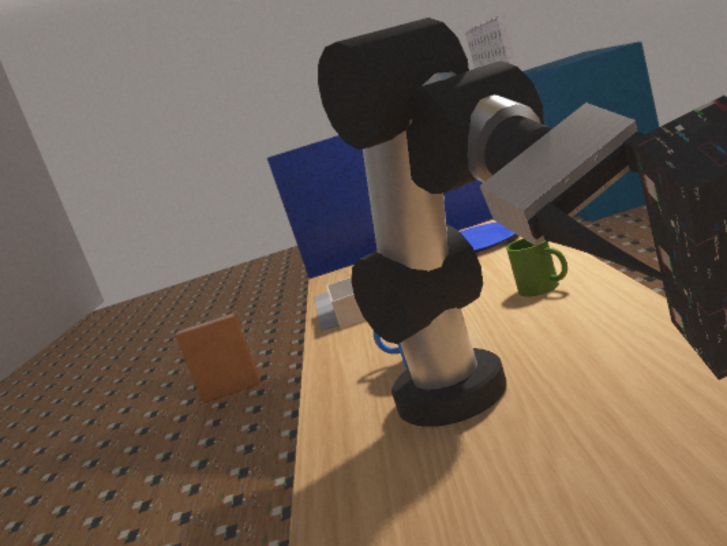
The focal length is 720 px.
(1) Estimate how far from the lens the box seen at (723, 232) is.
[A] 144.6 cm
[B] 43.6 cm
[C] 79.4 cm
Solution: [B] 43.6 cm
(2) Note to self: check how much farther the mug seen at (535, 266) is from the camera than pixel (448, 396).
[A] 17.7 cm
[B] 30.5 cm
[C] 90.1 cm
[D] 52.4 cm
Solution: [B] 30.5 cm
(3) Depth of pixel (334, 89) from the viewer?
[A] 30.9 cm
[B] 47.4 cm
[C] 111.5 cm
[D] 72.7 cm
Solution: [D] 72.7 cm
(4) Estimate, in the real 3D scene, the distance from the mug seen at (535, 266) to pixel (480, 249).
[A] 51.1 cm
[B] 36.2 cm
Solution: [B] 36.2 cm
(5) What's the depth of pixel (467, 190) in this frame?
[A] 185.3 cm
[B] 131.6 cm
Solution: [A] 185.3 cm
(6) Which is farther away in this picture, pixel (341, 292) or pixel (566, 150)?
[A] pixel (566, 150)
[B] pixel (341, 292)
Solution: [B] pixel (341, 292)
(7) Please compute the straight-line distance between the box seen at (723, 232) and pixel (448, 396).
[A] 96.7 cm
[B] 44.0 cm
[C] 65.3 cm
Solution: [B] 44.0 cm
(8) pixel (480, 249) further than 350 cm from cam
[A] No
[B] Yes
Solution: [A] No
